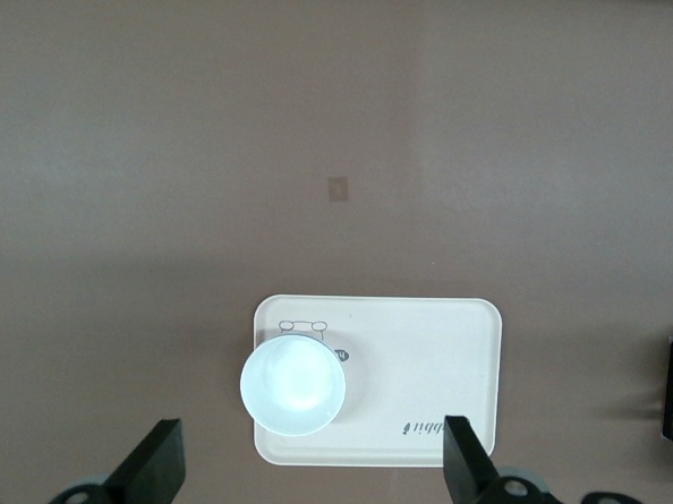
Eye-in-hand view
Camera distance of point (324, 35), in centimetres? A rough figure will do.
52

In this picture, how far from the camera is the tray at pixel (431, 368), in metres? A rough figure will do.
0.55

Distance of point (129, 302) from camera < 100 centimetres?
yes

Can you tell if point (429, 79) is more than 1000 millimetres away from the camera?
no

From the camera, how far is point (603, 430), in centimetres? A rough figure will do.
56

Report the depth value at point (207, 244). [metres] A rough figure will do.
0.54

